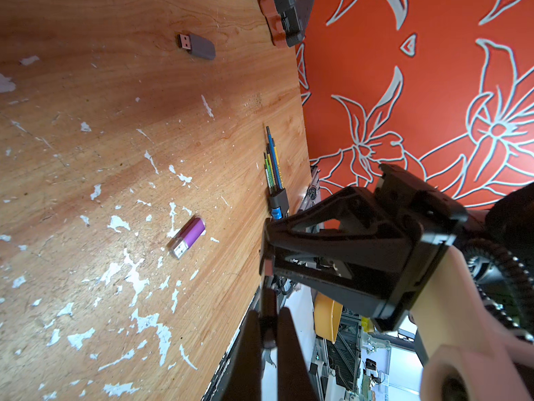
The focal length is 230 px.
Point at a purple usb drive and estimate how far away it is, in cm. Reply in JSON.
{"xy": [193, 229], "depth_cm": 25.6}
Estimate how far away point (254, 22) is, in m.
0.380
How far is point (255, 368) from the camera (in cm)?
6.6
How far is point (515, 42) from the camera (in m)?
0.467
